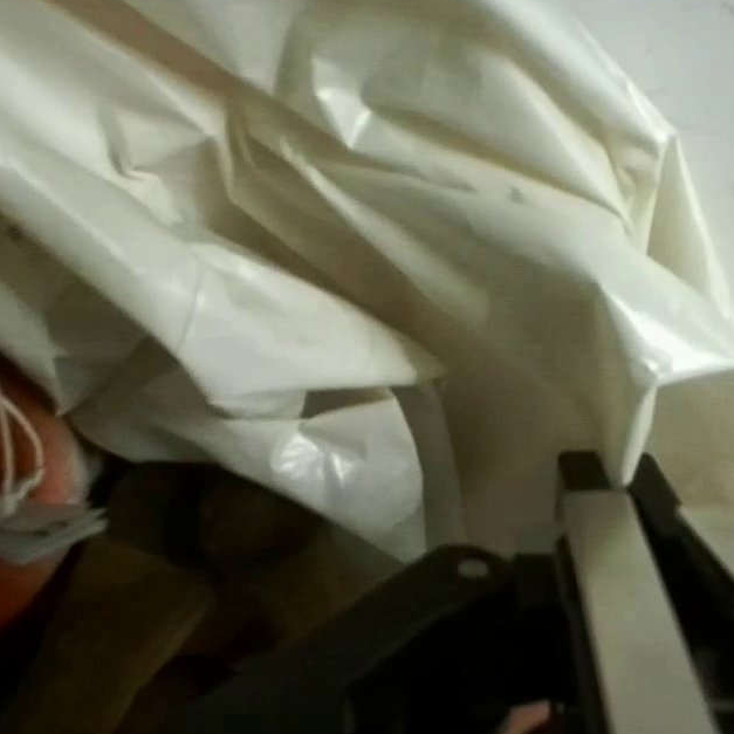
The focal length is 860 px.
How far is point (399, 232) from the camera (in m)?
0.138
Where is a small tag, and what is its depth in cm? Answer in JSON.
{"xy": [45, 528], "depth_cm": 15.9}
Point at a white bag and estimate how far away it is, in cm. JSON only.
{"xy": [289, 191], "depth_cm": 14.0}
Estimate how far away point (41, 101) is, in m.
0.124
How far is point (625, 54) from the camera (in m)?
0.160
